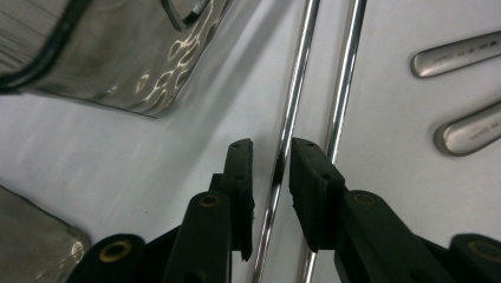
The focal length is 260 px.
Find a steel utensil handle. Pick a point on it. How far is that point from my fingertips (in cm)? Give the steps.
Where the fingertips would meet: pixel (272, 158), depth ~ 11.4 cm
Steel utensil handle: pixel (438, 60), depth ~ 11.9 cm
Ahead = object depth - fingertip depth = 11.9 - 11.4 = 0.5 cm
Right of the fingertips ~ 7.9 cm
Down from the fingertips ~ -4.5 cm
Straight-line distance = sqrt(ahead**2 + right**2 + down**2) = sqrt(0.5**2 + 7.9**2 + (-4.5)**2) = 9.1 cm
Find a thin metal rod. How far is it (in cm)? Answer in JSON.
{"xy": [303, 47], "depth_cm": 12.0}
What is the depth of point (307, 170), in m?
0.08
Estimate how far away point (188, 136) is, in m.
0.12
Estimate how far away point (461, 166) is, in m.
0.12
